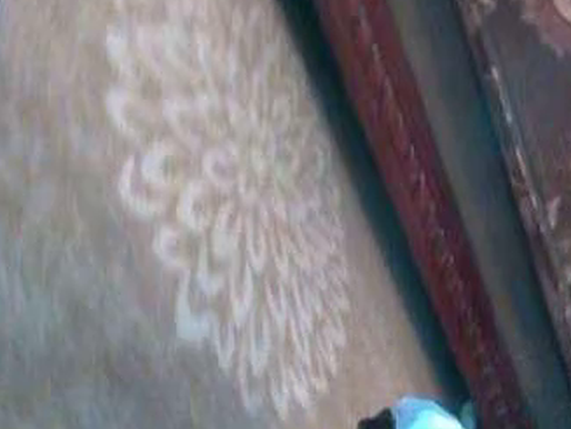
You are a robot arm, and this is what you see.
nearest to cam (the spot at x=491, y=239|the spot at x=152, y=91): spot at x=152, y=91
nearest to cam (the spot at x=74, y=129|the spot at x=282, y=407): spot at x=74, y=129
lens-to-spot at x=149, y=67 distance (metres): 0.54
